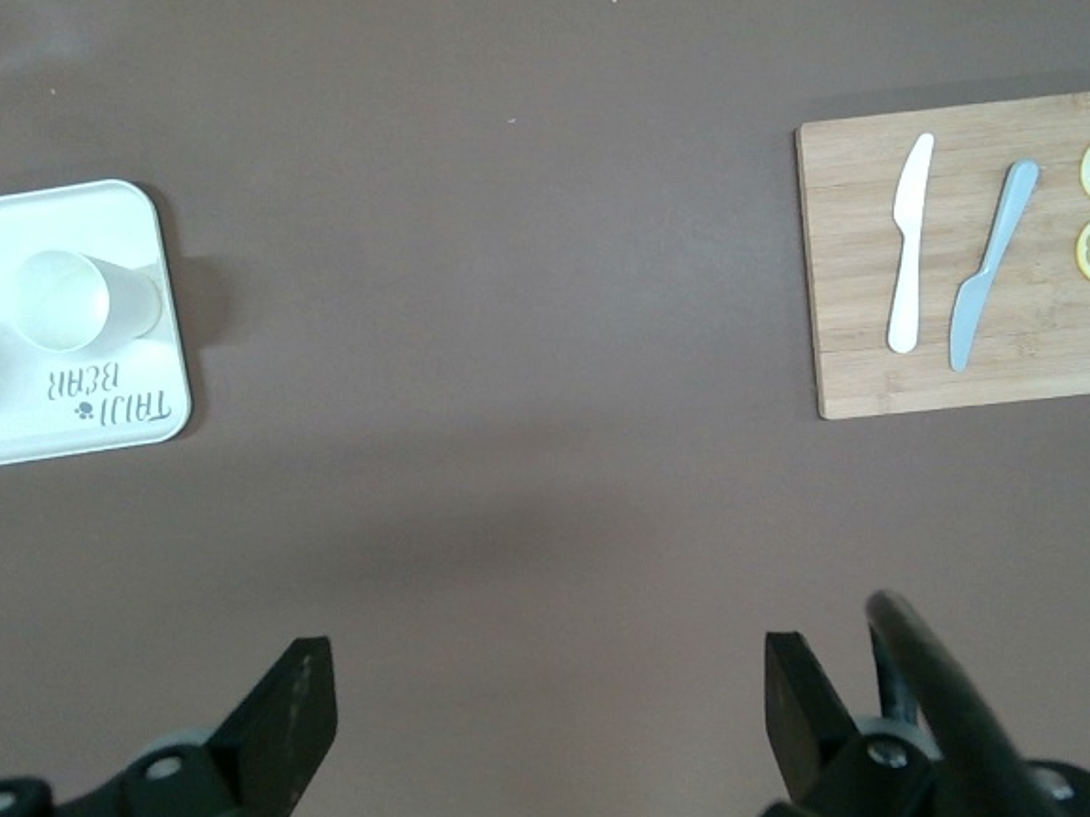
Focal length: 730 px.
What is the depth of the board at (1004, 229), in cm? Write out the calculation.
True size: about 23.7 cm
Endpoints: (992, 103), (1022, 399)
Size in the image = sqrt((1022 - 992)^2 + (399 - 103)^2) = 298 px
Depth = focal length * true size / size in the image = 730 * 23.7 / 298 = 58.1 cm
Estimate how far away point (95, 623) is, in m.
0.63
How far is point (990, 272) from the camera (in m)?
0.58
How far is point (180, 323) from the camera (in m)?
0.61
